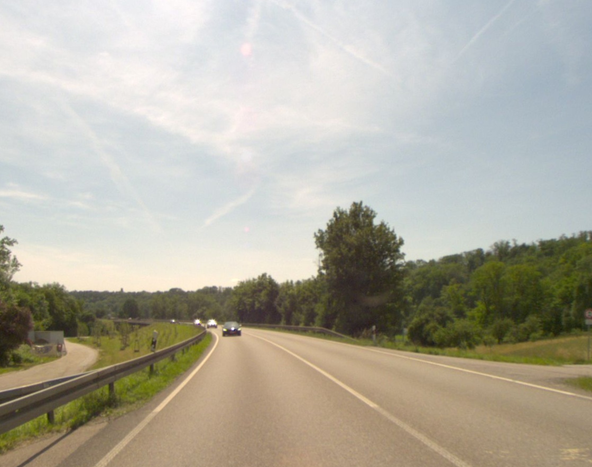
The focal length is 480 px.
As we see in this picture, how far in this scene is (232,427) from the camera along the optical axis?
6969mm

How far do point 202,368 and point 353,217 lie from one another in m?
25.6

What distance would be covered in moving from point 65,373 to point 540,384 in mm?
37679

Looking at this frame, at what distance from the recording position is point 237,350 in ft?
81.4

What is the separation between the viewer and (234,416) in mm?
7797

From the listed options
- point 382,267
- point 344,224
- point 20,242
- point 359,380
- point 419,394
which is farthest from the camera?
point 20,242

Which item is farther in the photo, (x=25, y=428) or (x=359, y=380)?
(x=359, y=380)

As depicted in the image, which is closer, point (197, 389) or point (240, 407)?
point (240, 407)

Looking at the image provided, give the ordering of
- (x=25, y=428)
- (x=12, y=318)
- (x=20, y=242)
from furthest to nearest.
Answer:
(x=20, y=242) > (x=12, y=318) > (x=25, y=428)

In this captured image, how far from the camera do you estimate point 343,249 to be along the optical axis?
37608mm

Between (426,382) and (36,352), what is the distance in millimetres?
61438

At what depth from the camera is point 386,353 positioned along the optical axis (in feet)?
66.9

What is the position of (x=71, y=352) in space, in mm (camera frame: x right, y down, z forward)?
(-33318, 17491, 66912)

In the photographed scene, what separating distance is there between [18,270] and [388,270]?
59.5 meters

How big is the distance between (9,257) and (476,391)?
7432cm

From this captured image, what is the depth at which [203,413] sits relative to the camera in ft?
26.6

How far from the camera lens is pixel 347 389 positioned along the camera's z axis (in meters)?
10.5

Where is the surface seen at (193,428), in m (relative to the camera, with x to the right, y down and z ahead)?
(-1.59, 3.01, 6.98)

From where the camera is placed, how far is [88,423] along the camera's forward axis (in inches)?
282

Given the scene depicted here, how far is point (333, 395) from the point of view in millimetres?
9710

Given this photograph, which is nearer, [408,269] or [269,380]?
[269,380]

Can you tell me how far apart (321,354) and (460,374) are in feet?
27.3

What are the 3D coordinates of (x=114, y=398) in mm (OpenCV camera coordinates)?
(-3572, 3220, 8804)
